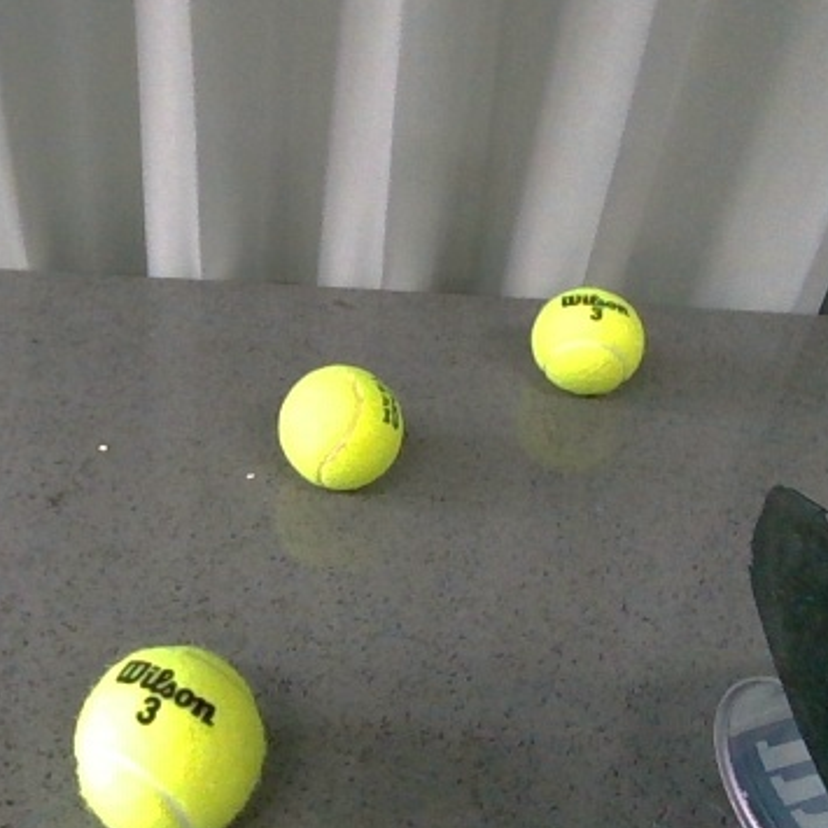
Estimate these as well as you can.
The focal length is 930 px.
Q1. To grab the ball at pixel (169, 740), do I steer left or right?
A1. Left.

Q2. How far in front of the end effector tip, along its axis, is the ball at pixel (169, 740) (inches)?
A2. Around 5 inches.

